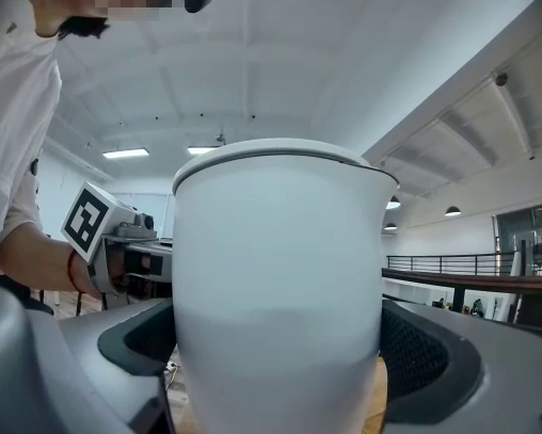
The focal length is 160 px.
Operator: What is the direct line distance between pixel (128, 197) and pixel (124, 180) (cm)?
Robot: 58.8cm
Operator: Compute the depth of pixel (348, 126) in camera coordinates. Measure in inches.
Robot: 73.7in
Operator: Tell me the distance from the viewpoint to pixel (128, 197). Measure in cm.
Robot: 358.7cm
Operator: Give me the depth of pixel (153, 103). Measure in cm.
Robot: 244.7cm
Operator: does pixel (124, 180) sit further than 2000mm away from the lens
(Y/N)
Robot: Y
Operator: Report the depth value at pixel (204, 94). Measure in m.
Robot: 2.449m
